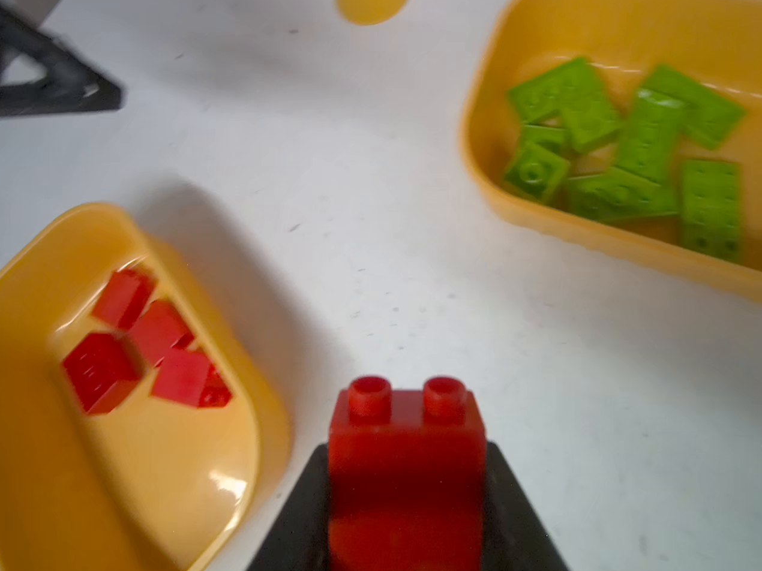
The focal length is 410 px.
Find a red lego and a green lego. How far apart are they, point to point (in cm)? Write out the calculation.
Red lego: pixel (405, 439), depth ~ 8.0 cm
Green lego: pixel (714, 116), depth ~ 27.5 cm
Offset in the image plane ~ 23.7 cm
Depth offset = 27.5 - 8.0 = 19.5 cm
Straight-line distance = sqrt(offset in the image plane**2 + depth offset**2) = sqrt(23.7**2 + 19.5**2) = 30.7 cm
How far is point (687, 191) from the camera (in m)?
0.263
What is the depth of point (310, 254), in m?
0.316
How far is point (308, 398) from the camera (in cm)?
28.4
